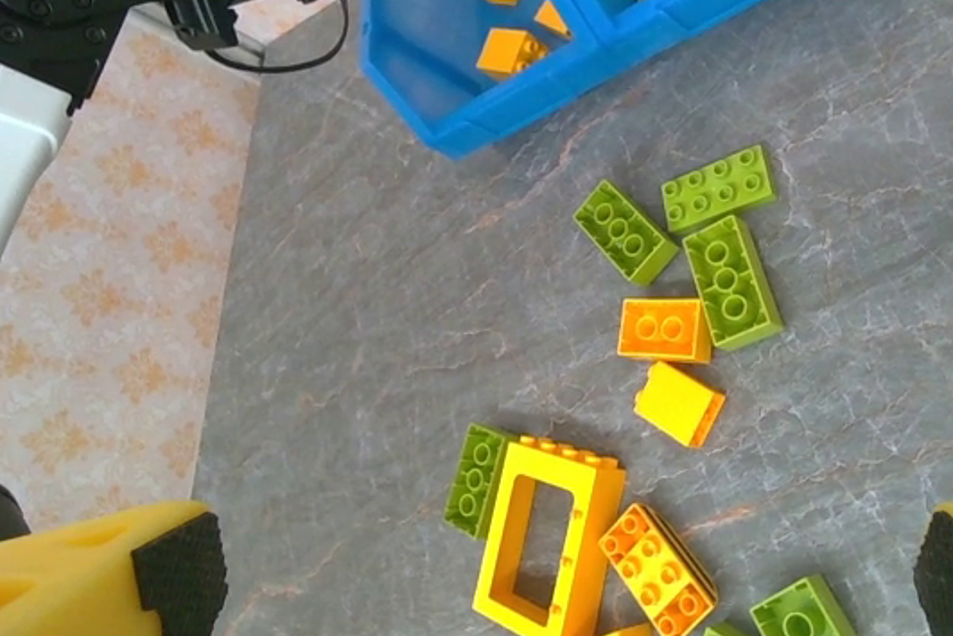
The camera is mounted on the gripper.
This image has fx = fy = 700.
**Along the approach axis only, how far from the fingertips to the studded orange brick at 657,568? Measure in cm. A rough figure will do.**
18 centimetres

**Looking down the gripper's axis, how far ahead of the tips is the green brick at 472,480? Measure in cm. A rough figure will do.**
27 centimetres

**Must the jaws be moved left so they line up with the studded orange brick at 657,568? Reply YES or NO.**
NO

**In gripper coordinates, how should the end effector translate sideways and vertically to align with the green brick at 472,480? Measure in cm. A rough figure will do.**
6 centimetres to the left, 24 centimetres down

